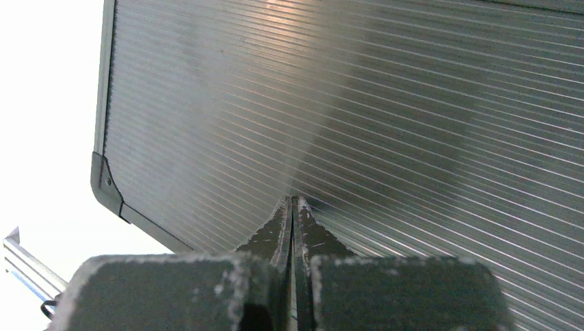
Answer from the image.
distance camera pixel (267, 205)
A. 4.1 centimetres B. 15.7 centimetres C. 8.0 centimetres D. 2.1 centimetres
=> B
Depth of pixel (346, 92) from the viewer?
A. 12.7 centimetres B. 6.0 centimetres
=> A
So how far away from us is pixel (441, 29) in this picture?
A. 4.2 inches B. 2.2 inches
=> A
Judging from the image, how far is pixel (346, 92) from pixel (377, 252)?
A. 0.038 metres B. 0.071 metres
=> B
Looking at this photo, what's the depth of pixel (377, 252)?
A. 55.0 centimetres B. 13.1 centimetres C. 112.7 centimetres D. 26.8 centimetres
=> B
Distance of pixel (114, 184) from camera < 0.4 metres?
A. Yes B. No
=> A
